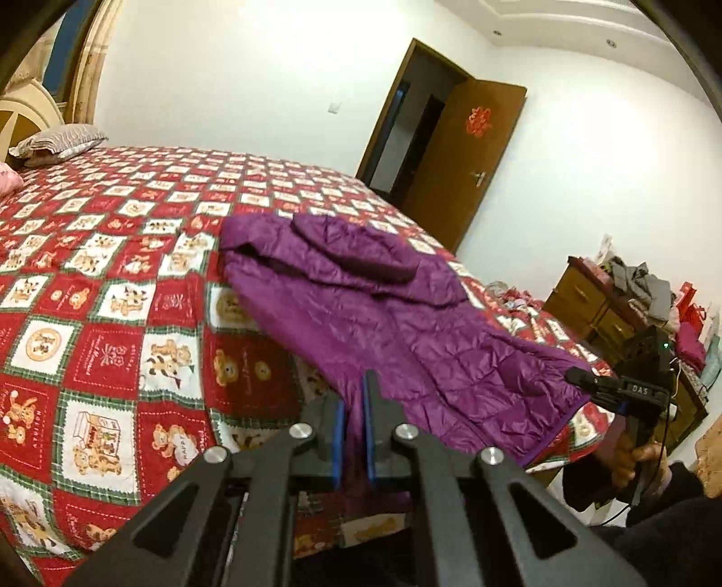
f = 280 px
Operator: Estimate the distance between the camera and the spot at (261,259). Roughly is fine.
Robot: It's 36 centimetres away.
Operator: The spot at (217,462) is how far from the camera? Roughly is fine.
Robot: I'd estimate 6 centimetres.
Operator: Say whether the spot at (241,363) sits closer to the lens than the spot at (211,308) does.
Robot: yes
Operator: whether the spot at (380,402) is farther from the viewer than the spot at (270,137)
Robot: no
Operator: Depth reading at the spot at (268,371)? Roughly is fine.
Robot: Estimated at 26 centimetres.
